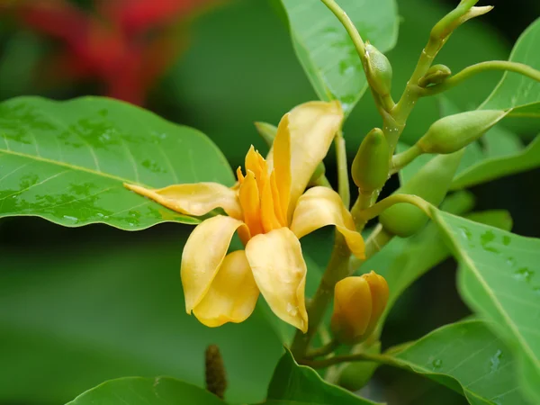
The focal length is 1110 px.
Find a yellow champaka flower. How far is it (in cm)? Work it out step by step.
Location: (261, 224)
Opposite edges: (202, 321), (337, 102)
Span in pixels = √((337 - 202)² + (321 - 102)²) = 257 px
Physical span ≈ 6.9 cm
Distance from the camera = focal length · physical span / span in pixels = 1110 · 6.9 / 257 = 29.8 cm
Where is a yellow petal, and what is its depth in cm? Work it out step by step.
Location: (193, 198)
Opposite edges: (124, 185), (238, 202)
Span in pixels = √((238 - 124)² + (202 - 185)²) = 115 px
Physical span ≈ 3.3 cm
Distance from the camera = focal length · physical span / span in pixels = 1110 · 3.3 / 115 = 31.9 cm
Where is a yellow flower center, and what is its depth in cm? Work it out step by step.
Location: (260, 196)
Opposite edges: (250, 148), (268, 231)
Span in pixels = √((268 - 250)² + (231 - 148)²) = 85 px
Physical span ≈ 2.3 cm
Distance from the camera = focal length · physical span / span in pixels = 1110 · 2.3 / 85 = 30.0 cm
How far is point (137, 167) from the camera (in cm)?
33.8
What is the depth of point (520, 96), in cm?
33.2
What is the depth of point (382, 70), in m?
0.296
